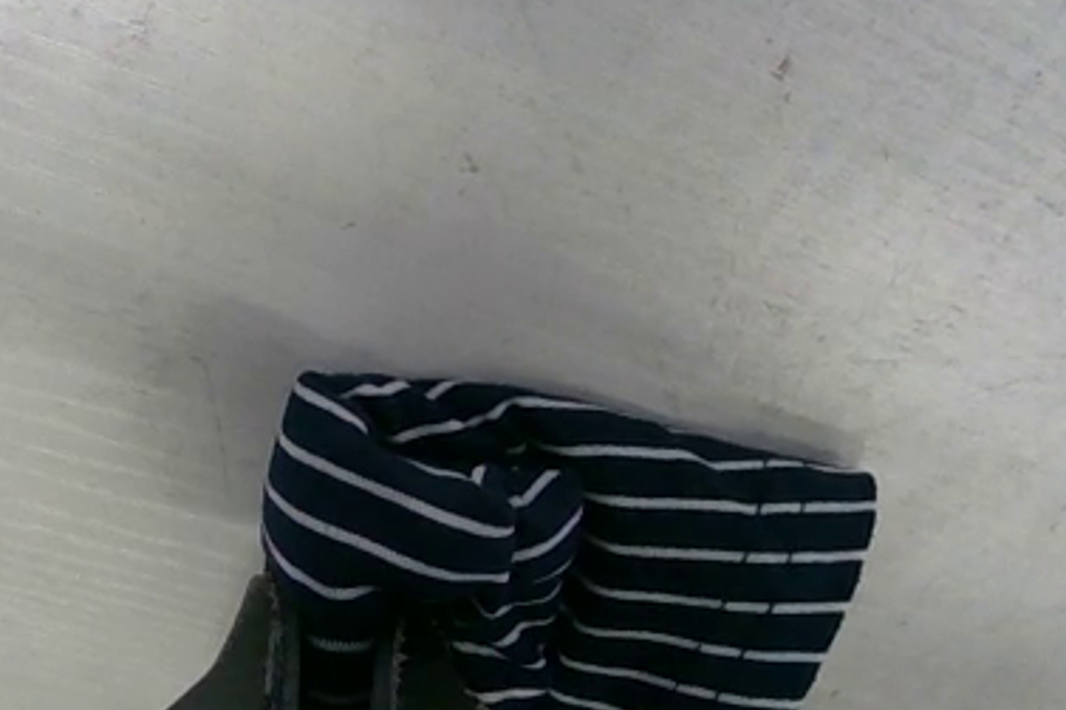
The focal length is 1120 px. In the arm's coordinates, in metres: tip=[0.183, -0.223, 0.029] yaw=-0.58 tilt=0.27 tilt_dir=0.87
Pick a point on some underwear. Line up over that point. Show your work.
Underwear: pixel (631, 598)
Where the gripper would land: (362, 513)
Error right in the picture ≈ 0.037 m
Error up in the picture ≈ -0.002 m
Picture right, in the arm's axes = (cos(yaw), sin(yaw)) = (cos(-0.58), sin(-0.58)) = (0.836, -0.548)
Picture up, in the arm's axes = (-sin(yaw), cos(yaw)) = (0.548, 0.836)
Move = error right × picture right + error up × picture up = 0.037 × (0.836, -0.548) + (-0.002) × (0.548, 0.836) = (0.030, -0.022) m
New position = tip + move = (0.183, -0.223) + (0.030, -0.022) = (0.213, -0.245) m
Length of the move = √(0.030² + (-0.022)²) = 0.037 m
Lined up to begin with (within 0.02 m)? 0.037 ≥ 0.02, so no
